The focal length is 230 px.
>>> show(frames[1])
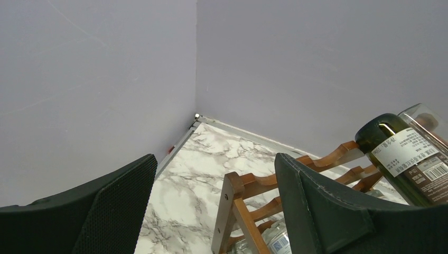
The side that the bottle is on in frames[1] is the right.
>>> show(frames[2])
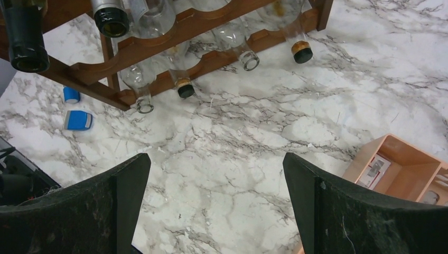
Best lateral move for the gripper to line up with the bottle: left.
